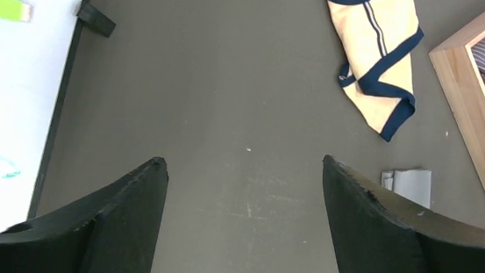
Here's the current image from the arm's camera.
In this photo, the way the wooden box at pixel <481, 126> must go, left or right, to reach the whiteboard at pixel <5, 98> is left.
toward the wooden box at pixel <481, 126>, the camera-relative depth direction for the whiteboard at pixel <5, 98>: farther
